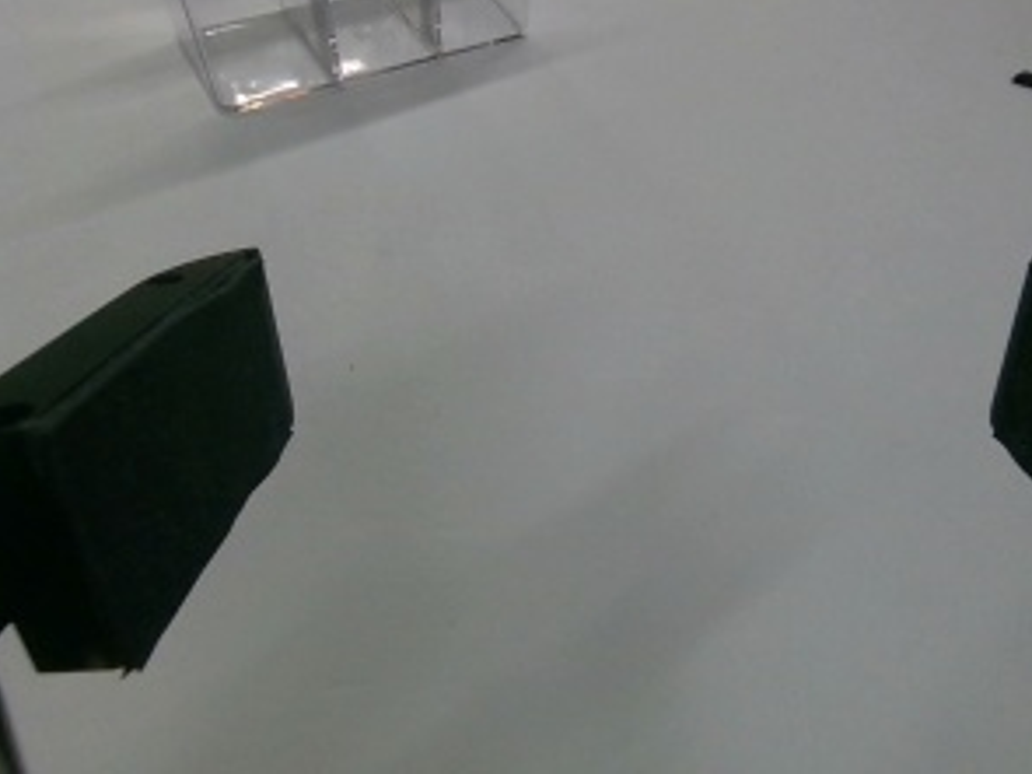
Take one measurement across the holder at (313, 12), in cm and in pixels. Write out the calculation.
Physical span: about 12.8 cm
Edges: (176, 22), (522, 22)
Apparent span = 522 - 176 = 346 px
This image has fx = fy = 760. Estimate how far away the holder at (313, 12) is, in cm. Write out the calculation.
Depth = focal length * physical span / apparent span = 760 * 12.8 / 346 = 28.1 cm
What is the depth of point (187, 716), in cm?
15.1
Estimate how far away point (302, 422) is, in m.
0.195
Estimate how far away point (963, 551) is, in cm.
19.3
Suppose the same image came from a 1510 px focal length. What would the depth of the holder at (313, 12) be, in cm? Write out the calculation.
Depth = focal length * physical span / apparent span = 1510 * 12.8 / 346 = 55.9 cm
